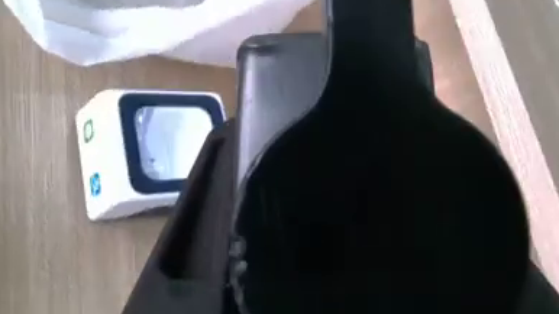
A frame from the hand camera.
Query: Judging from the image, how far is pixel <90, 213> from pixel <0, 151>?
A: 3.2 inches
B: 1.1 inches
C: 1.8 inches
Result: A
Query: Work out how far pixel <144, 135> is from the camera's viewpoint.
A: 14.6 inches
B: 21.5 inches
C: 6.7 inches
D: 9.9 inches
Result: A
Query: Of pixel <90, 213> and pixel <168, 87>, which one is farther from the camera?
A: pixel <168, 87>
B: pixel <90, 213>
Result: A
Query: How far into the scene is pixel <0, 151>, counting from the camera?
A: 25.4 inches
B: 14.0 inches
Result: B
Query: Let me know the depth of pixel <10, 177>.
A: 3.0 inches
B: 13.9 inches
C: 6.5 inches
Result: B
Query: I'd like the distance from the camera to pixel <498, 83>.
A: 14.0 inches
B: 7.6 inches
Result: A
